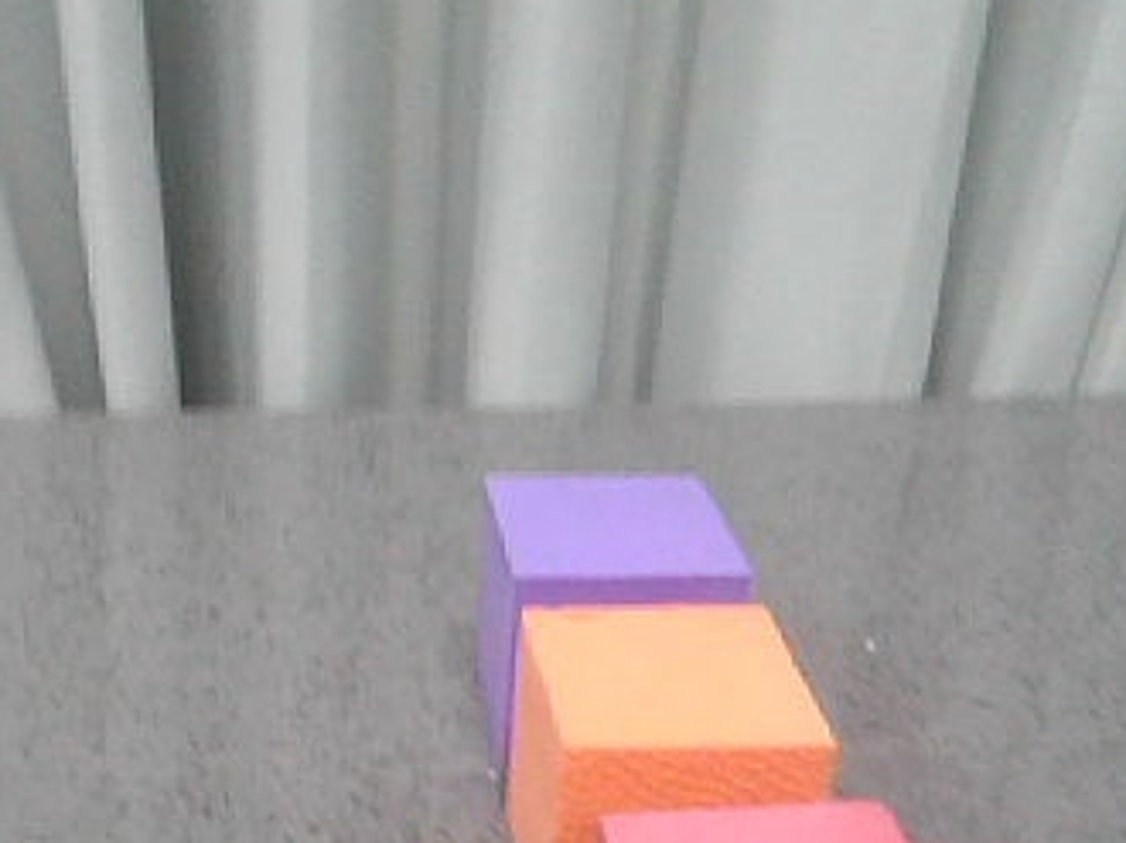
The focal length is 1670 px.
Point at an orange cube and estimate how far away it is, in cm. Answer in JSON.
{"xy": [646, 708], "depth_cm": 35.1}
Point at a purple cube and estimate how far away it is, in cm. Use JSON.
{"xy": [571, 537], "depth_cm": 42.4}
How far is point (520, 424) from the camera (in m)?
0.643
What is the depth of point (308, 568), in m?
0.529
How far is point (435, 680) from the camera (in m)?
0.472
